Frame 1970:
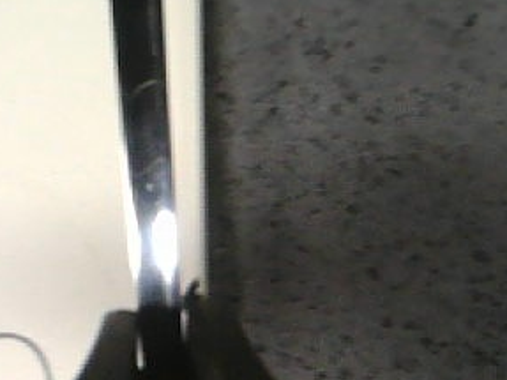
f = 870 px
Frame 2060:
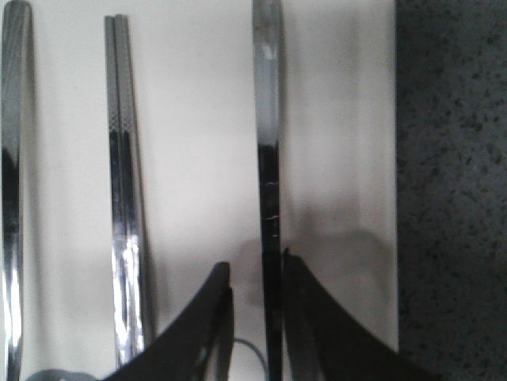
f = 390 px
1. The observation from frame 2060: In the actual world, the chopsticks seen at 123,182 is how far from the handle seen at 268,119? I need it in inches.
~2in.
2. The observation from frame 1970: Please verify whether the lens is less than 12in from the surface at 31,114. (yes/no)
Yes.
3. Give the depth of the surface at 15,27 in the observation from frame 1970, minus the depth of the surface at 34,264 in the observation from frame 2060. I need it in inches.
3in.
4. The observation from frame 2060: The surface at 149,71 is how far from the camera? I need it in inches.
~5in.
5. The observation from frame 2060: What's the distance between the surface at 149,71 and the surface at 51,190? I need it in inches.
~2in.
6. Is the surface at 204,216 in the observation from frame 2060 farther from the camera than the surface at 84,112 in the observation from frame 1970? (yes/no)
No.
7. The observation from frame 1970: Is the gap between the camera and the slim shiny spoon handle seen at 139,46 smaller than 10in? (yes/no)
Yes.
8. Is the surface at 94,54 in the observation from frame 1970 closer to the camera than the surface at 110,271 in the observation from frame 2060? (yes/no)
No.
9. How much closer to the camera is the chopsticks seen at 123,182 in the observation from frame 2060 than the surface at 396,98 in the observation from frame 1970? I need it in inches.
3in.
